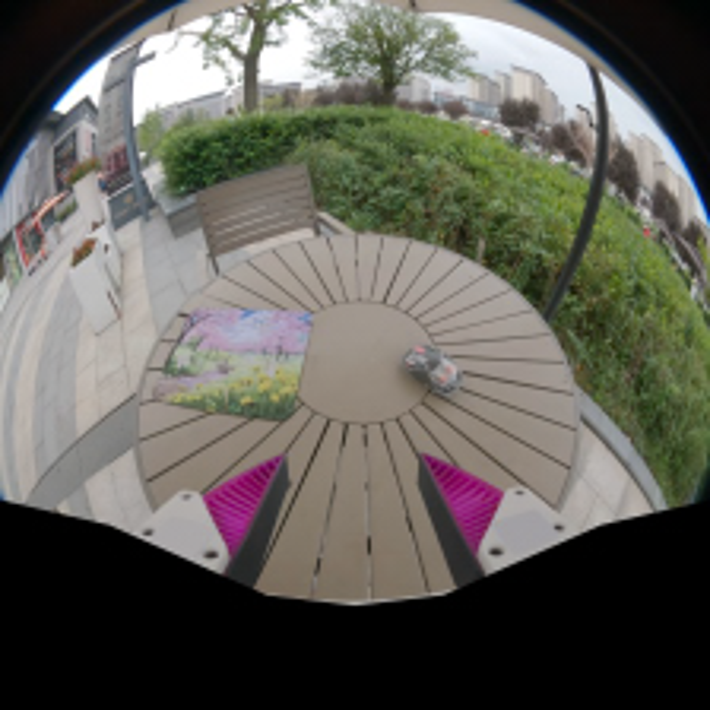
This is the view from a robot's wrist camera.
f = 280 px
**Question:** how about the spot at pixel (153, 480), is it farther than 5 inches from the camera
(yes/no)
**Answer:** yes

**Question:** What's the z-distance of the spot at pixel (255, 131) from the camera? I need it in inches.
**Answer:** ~94.6 inches

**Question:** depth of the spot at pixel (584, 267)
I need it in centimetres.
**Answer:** ~115.0 centimetres

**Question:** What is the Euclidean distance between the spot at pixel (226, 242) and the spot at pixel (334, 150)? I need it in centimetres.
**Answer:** ~190.4 centimetres

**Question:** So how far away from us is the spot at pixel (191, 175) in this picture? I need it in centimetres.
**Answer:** ~226.0 centimetres

